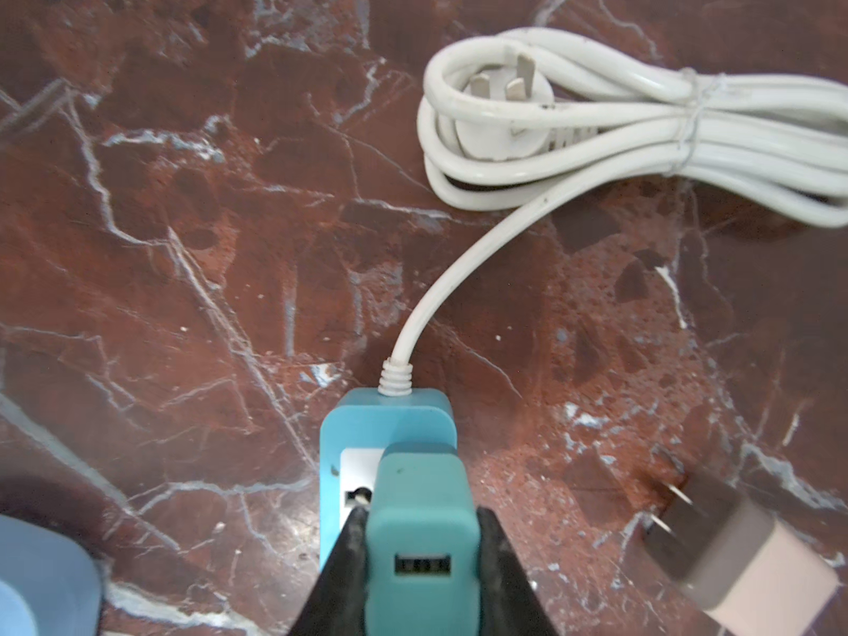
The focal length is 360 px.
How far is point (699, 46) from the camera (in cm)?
15.4
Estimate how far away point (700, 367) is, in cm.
15.4
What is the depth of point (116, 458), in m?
0.162
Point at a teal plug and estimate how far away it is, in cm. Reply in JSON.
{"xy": [420, 491], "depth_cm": 8.8}
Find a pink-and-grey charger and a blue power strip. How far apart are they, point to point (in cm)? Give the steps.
Pink-and-grey charger: pixel (736, 562), depth ≈ 12.7 cm
Blue power strip: pixel (389, 415), depth ≈ 12.5 cm
Gap across the image ≈ 13.3 cm
Depth gap = 12.7 - 12.5 = 0.2 cm
Total distance = √(gap across the image² + depth gap²) = √(13.3² + 0.2²) = 13.3 cm
